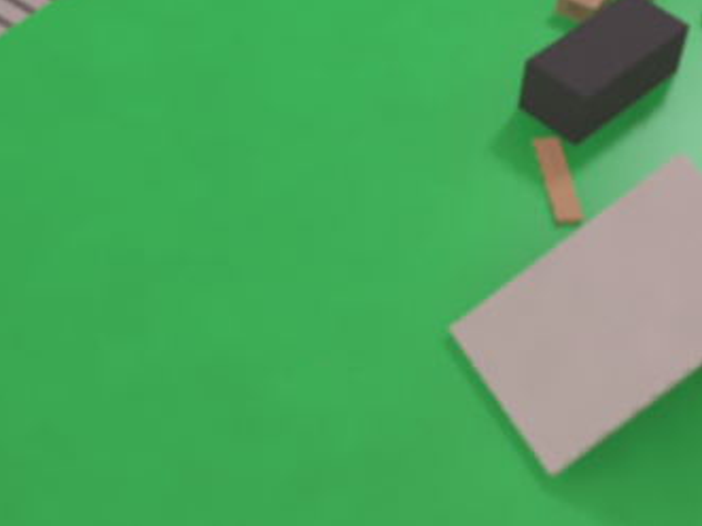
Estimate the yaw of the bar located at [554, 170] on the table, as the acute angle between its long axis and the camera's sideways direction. Around 83 degrees.
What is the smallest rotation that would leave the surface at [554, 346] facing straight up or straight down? Around 31 degrees.
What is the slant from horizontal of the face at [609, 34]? Around 0 degrees.
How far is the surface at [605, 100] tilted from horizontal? Around 89 degrees.
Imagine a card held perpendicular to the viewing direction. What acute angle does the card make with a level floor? Around 42 degrees.
